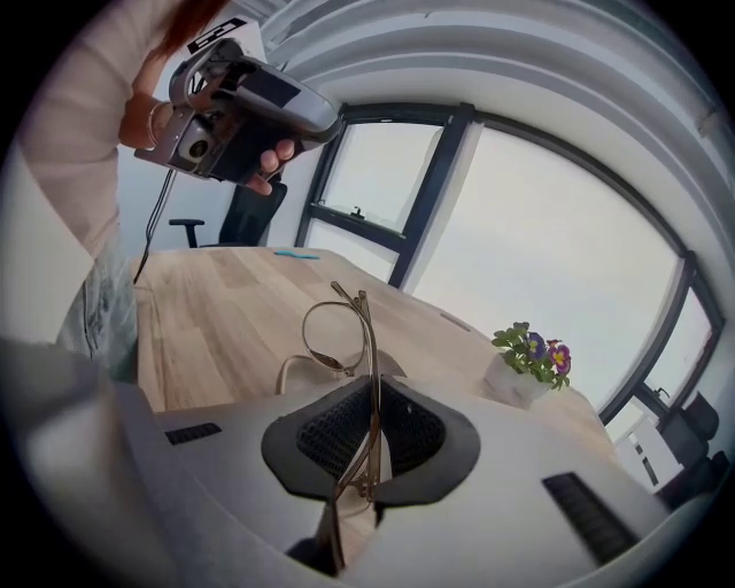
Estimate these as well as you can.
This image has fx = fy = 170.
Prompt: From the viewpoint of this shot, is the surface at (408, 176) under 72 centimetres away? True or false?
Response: false

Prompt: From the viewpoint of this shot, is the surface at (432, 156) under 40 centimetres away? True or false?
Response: false

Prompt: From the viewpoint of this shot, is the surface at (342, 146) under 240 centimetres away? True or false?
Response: true

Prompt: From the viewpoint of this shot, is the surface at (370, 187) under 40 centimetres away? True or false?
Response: false

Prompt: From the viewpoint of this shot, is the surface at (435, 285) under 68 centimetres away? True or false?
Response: false

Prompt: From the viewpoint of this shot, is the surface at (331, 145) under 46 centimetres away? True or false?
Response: false

